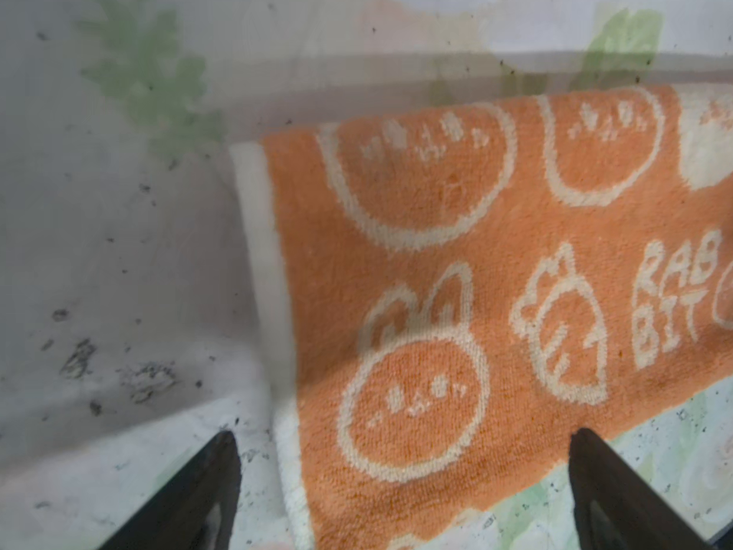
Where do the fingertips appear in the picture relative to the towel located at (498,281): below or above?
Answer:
below
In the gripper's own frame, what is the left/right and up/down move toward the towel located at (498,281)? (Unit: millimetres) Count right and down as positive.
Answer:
[28, -23]
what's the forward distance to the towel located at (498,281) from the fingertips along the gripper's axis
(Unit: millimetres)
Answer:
36
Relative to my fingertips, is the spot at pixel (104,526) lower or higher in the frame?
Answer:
lower
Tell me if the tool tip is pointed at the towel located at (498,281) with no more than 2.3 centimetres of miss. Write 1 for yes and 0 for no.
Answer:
0
